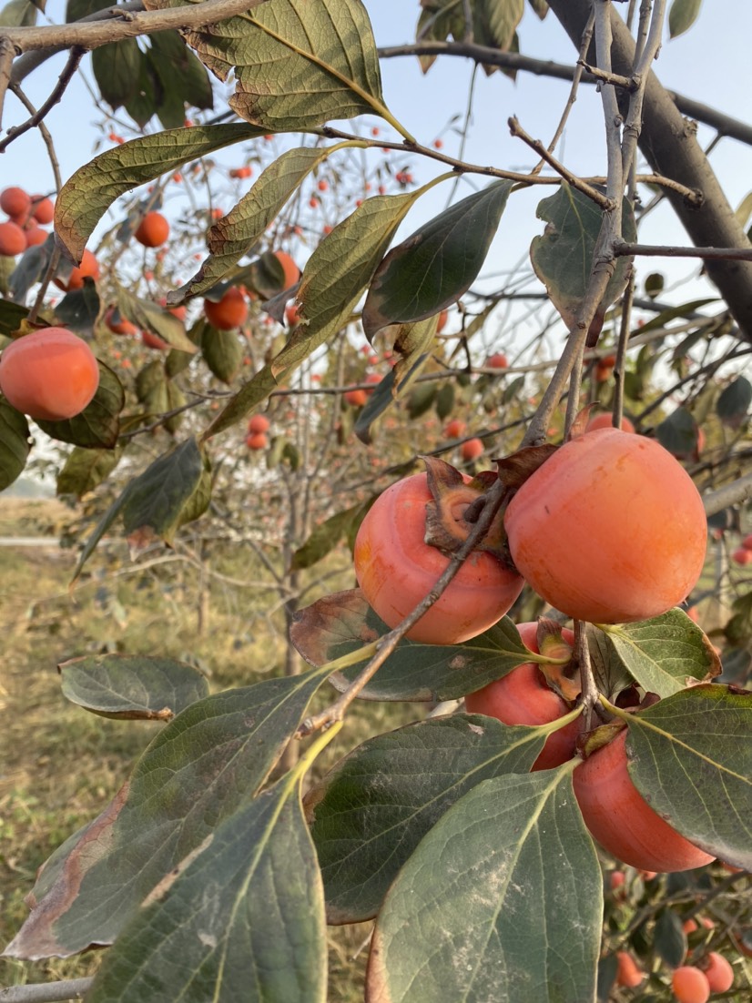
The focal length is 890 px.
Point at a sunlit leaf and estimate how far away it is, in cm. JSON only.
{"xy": [402, 800], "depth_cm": 29.7}
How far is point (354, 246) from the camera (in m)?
0.40
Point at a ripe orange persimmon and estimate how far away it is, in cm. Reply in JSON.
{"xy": [609, 529], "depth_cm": 26.4}
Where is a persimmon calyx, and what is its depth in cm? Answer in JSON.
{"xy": [459, 510], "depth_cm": 29.8}
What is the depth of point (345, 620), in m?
0.35
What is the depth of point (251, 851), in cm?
23.4
